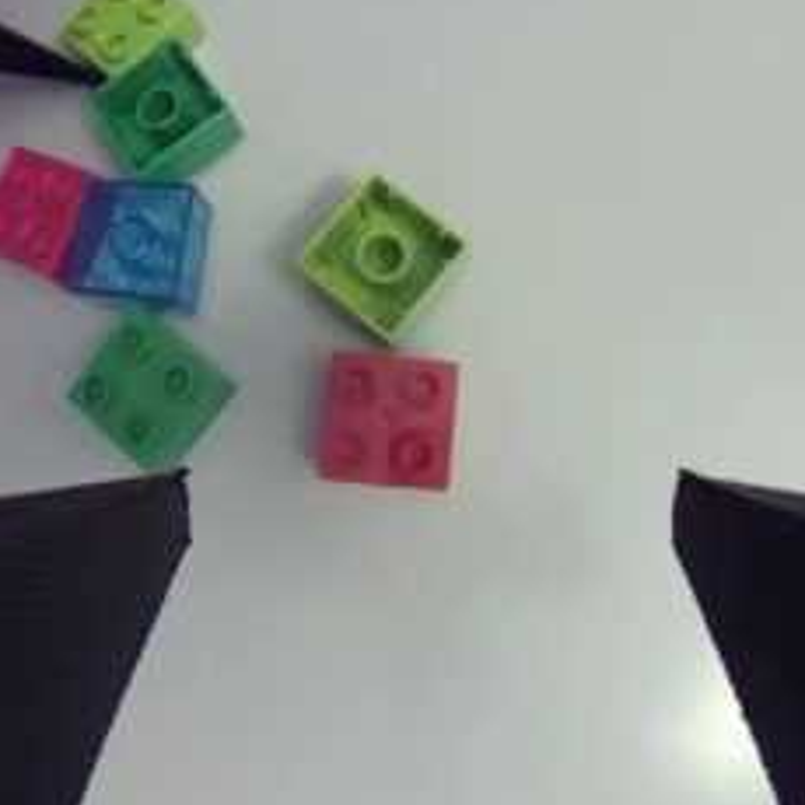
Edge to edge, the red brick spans 33 mm.
